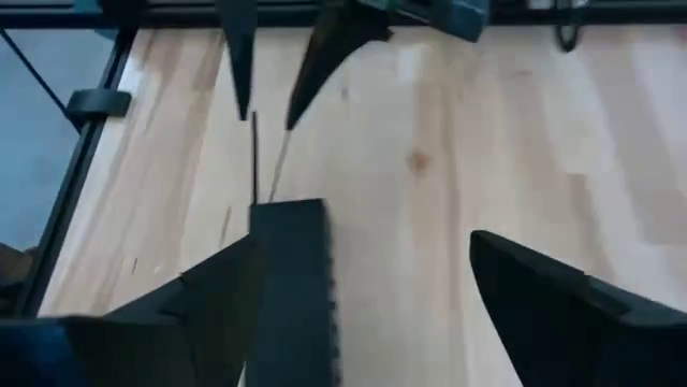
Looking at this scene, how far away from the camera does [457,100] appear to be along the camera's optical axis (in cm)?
32.0

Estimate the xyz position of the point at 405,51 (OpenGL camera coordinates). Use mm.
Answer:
(66, 144, -352)

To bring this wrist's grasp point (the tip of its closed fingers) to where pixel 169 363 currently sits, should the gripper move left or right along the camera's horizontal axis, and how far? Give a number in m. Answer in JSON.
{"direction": "left", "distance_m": 0.038}

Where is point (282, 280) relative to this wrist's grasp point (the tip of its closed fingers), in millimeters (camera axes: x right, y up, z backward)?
(-47, -37, -112)

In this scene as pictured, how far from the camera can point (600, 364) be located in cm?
6.1

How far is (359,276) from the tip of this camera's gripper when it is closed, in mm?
161

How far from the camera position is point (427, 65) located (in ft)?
1.120

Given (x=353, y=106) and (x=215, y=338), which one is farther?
(x=353, y=106)

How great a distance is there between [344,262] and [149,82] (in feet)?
0.915

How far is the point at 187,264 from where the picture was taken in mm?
276

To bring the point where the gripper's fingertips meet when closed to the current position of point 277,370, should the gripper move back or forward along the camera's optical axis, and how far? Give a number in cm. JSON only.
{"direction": "forward", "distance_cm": 9.0}

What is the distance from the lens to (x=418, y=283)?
0.849 ft

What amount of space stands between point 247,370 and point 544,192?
25.5cm

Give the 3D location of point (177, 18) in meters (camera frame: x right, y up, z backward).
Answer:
(-0.177, 0.189, -0.373)

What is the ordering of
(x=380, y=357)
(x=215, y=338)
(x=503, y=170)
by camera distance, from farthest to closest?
(x=503, y=170) → (x=380, y=357) → (x=215, y=338)

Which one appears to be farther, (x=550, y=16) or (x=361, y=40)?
(x=550, y=16)

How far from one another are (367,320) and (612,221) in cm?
20.5

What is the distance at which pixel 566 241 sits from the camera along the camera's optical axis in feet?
0.862

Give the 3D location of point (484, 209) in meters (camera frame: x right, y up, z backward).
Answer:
(0.115, -0.013, -0.276)

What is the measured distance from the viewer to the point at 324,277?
0.221 metres

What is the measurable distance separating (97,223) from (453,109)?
1.083 feet

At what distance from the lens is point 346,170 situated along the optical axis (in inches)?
11.78

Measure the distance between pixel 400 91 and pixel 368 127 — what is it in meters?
0.051

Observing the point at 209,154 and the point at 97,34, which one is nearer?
the point at 209,154

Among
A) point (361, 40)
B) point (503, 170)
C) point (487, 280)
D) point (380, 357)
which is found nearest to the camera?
point (487, 280)

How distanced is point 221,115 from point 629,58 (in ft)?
1.293

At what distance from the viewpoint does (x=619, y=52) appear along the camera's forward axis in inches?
12.97
